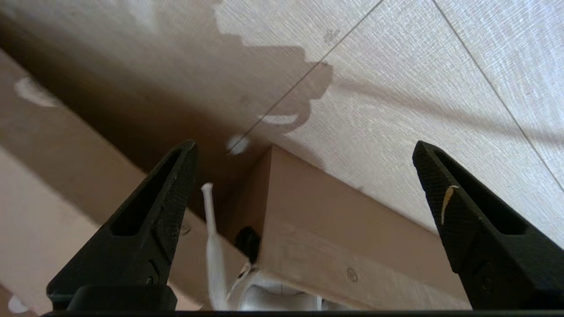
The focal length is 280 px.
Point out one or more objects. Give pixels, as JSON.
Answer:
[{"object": "lace", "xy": [211, 220]}]

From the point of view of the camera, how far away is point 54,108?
18.5 cm

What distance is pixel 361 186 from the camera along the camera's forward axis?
1.087ft

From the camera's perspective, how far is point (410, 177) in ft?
1.06

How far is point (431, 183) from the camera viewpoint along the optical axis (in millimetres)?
111

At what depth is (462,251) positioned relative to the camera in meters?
0.09

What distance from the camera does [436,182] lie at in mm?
107

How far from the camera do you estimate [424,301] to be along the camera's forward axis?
0.27 meters

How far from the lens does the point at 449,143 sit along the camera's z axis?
0.979 feet
